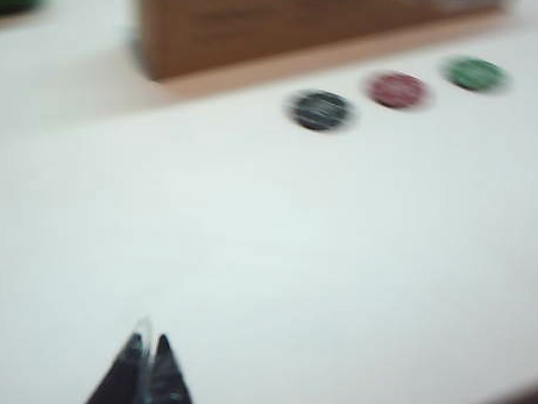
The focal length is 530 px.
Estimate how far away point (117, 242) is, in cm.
25.1
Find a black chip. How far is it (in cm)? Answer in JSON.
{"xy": [321, 111], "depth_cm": 32.5}
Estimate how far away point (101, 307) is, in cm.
22.5
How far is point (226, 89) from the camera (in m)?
0.344
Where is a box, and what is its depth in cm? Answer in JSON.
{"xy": [231, 0], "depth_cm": 32.9}
